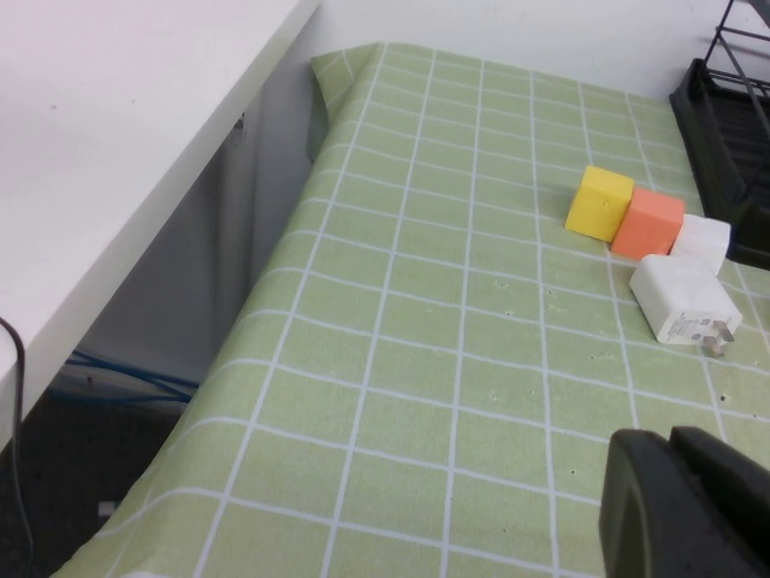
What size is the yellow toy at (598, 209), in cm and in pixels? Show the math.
Actual span ≈ 4.6 cm
Opposite edges: (589, 236), (611, 172)
Span in pixels = √((611 − 589)² + (236 − 172)²) = 68 px
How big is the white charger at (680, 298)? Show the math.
Actual span ≈ 6.9 cm
Opposite edges: (653, 256), (716, 353)
Span in pixels = √((716 − 653)² + (353 − 256)²) = 116 px
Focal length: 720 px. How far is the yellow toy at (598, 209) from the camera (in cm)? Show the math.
Distance from the camera = focal length × actual span ÷ span in pixels = 720 × 4.6 ÷ 68 = 48.7 cm
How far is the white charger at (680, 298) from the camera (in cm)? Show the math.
Distance from the camera = focal length × actual span ÷ span in pixels = 720 × 6.9 ÷ 116 = 42.8 cm
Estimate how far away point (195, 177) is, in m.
0.508
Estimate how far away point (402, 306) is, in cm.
42.3
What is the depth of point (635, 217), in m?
0.485
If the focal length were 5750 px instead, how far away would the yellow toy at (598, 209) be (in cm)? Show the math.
Distance from the camera = focal length × actual span ÷ span in pixels = 5750 × 4.6 ÷ 68 = 389.0 cm
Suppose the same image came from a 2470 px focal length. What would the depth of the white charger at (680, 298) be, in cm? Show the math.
Distance from the camera = focal length × actual span ÷ span in pixels = 2470 × 6.9 ÷ 116 = 146.9 cm
